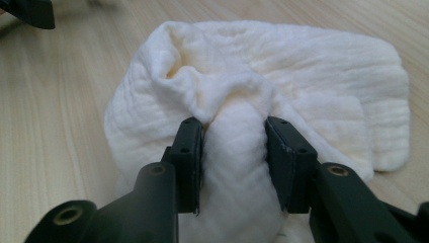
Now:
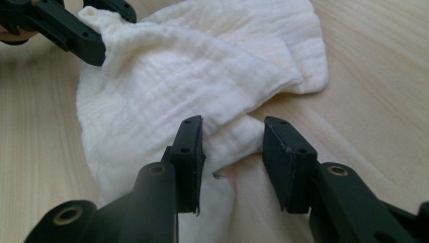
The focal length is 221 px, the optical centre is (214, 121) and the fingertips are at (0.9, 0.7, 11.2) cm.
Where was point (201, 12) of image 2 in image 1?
[258, 39]
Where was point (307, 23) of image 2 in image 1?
[390, 80]
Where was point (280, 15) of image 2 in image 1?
[357, 64]
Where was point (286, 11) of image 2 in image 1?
[365, 60]
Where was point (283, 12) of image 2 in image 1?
[361, 61]
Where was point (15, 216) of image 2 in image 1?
out of view
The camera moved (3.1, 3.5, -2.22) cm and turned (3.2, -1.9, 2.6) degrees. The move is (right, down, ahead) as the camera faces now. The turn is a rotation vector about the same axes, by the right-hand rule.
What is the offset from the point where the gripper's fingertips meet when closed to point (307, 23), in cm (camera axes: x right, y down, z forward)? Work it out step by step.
In image 1: (390, 80)
Lens distortion: small
With the camera's turn undone = (390, 80) rotated by (-3.2, 1.9, -2.6) degrees = (399, 83)
Disparity in x = 399 − 307 = 92 px
Pixels from centre = 399 − 214 = 185 px
Depth = (focal length × move right − pixels from centre × move ahead) ÷ disparity = (221 × 3.1 − 185 × (-2.22)) ÷ 92 = (685.1 − (-410.7)) ÷ 92 = 1095.8 ÷ 92 = 11.9 cm
Right of the camera = (x − centre x) × depth ÷ focal length = (307 − 214) × 11.9 ÷ 221 = 5.0 cm
Down from the camera = (y − centre y) × depth ÷ focal length = (23 − 121) × 11.9 ÷ 221 = -5.3 cm
Offset = (right, down, depth) − fingertips = (5.0, -5.3, 11.9) − (0.9, 0.7, 11.2) = (4.1, -6.0, 0.7) cm
Would closing now pinch that exact spot? no
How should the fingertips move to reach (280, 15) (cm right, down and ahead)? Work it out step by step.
In image 1: (357, 64)
Lens distortion: small
With the camera's turn undone = (357, 64) rotated by (-3.2, 1.9, -2.6) degrees = (363, 69)
Disparity in x = 363 − 280 = 83 px
Pixels from centre = 363 − 214 = 149 px
Depth = (focal length × move right − pixels from centre × move ahead) ÷ disparity = (221 × 3.1 − 149 × (-2.22)) ÷ 83 = (685.1 − (-330.78)) ÷ 83 = 1015.88 ÷ 83 = 12.2 cm
Right of the camera = (x − centre x) × depth ÷ focal length = (280 − 214) × 12.2 ÷ 221 = 3.6 cm
Down from the camera = (y − centre y) × depth ÷ focal length = (15 − 121) × 12.2 ÷ 221 = -5.9 cm
Offset = (right, down, depth) − fingertips = (3.6, -5.9, 12.2) − (0.9, 0.7, 11.2) = (2.7, -6.6, 1.0) cm
Would closing now pinch that exact spot? no
